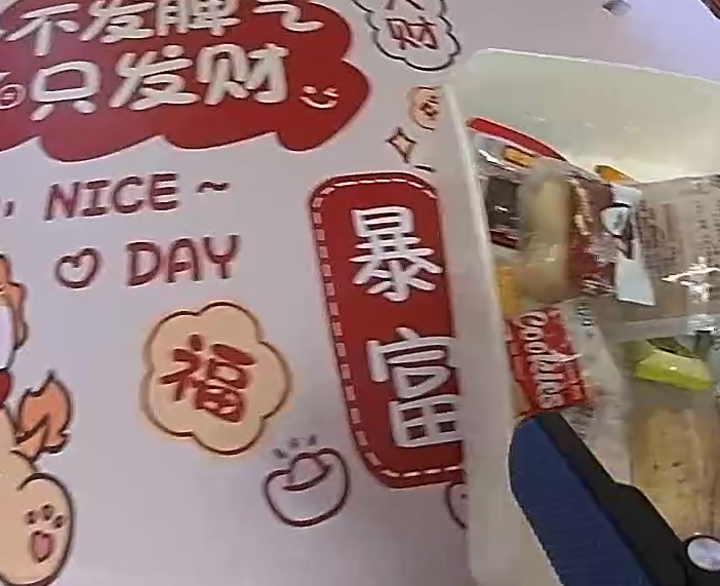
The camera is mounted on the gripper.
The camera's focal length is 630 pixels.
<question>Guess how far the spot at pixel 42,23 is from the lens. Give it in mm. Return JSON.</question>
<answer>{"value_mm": 492}</answer>
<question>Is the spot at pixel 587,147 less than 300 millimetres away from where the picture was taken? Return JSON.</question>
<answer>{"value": false}</answer>
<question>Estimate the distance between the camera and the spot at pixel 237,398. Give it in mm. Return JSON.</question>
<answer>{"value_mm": 336}</answer>
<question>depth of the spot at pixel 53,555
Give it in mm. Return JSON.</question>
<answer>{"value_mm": 276}</answer>
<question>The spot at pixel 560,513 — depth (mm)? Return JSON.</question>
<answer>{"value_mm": 98}</answer>
